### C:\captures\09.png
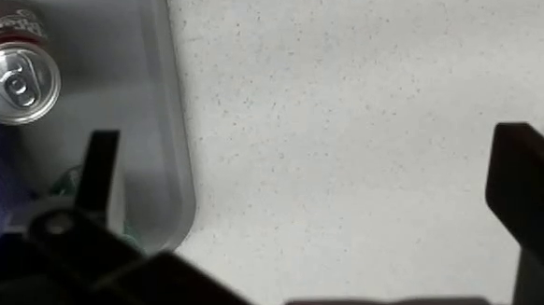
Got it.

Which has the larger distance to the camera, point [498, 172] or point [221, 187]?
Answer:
Point [221, 187].
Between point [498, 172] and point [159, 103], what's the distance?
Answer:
41.4 cm.
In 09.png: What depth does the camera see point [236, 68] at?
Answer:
56.9 cm.
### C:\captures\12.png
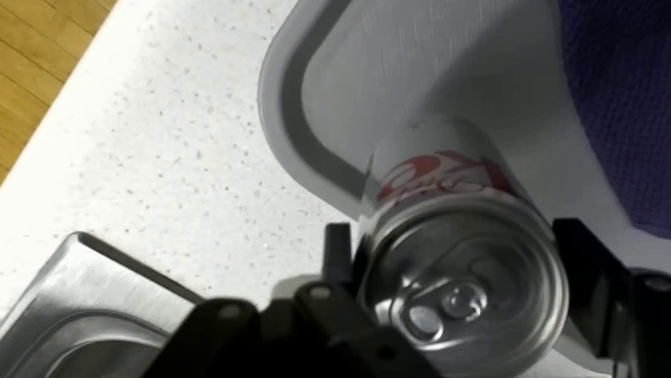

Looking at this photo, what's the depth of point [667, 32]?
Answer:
27.8 cm.
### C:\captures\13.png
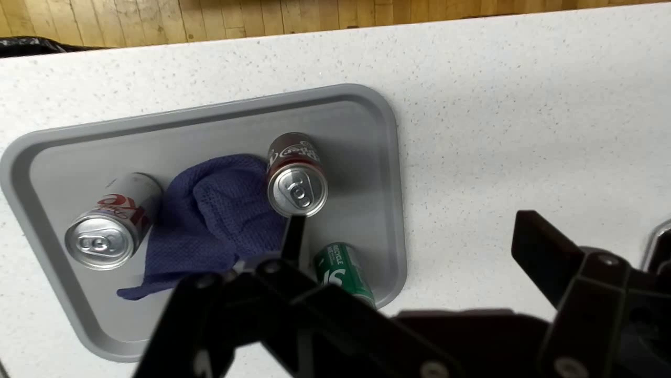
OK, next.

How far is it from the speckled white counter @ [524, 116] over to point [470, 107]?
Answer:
7.3 cm.
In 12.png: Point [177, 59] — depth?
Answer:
29.0 cm.
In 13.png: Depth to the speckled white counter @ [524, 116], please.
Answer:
46.6 cm.
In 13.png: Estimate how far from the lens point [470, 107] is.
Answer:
45.2 cm.
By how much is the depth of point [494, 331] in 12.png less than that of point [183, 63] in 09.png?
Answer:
40.4 cm.
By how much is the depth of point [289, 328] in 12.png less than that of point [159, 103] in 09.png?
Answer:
43.0 cm.
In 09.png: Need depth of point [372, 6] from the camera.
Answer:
59.4 cm.
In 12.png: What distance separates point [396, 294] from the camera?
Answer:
14.4 cm.
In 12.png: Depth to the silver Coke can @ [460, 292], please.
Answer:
14.2 cm.
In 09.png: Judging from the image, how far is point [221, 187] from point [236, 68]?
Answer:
11.4 cm.
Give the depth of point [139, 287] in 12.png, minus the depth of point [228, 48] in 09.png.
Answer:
-21.9 cm.
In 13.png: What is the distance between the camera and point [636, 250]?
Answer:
57.5 cm.
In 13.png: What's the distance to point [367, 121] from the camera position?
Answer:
43.6 cm.
